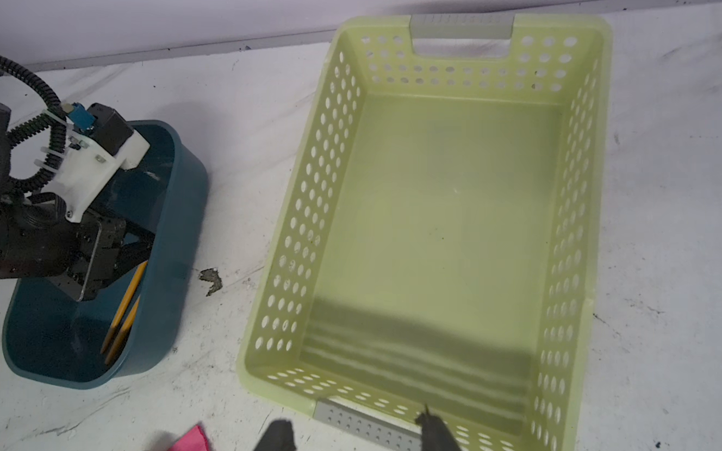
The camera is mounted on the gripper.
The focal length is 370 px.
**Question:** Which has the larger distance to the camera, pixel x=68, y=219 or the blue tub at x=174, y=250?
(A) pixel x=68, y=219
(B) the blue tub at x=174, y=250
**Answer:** (B) the blue tub at x=174, y=250

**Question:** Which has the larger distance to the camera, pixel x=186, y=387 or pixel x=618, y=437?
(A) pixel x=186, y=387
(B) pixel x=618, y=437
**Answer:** (A) pixel x=186, y=387

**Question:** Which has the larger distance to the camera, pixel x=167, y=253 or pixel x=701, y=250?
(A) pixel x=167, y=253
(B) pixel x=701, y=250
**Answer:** (A) pixel x=167, y=253

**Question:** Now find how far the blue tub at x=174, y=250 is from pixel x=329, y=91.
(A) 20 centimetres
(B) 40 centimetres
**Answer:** (A) 20 centimetres

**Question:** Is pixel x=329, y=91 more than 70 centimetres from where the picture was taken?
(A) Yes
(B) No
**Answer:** (B) No

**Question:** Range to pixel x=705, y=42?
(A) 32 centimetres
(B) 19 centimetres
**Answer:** (A) 32 centimetres

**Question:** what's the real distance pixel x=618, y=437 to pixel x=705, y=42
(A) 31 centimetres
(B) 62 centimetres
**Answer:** (A) 31 centimetres

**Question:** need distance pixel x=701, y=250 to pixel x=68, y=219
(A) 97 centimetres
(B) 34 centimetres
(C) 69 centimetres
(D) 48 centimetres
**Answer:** (D) 48 centimetres

